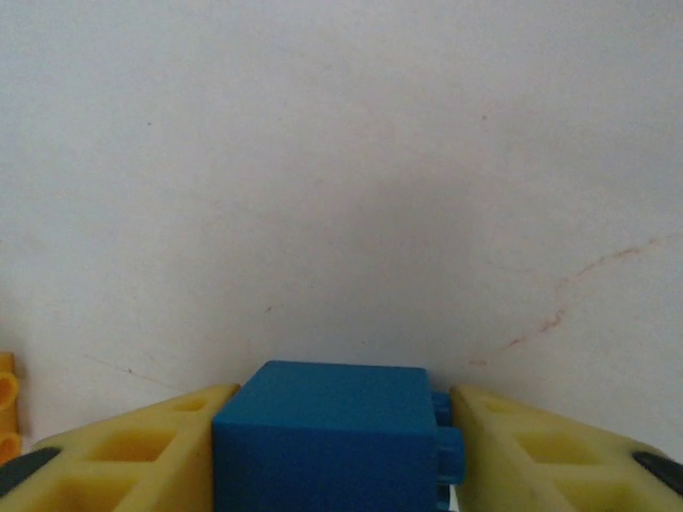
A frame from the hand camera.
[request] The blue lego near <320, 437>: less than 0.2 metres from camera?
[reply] yes
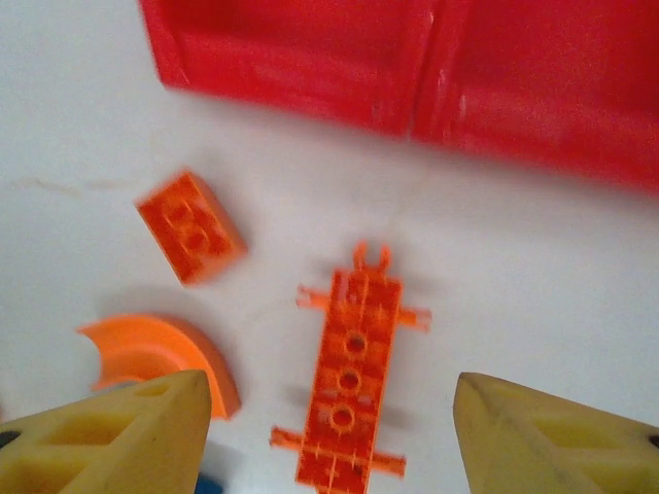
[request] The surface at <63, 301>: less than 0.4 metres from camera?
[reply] yes
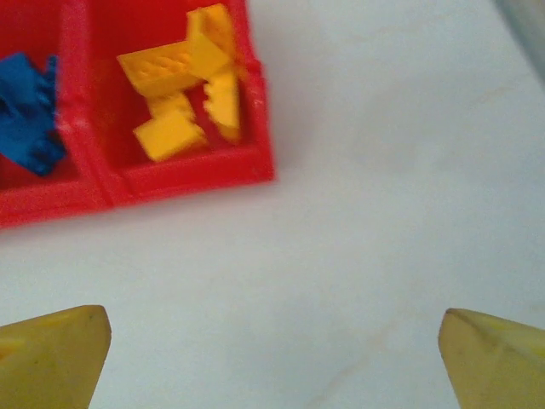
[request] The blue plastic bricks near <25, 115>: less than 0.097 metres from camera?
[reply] no
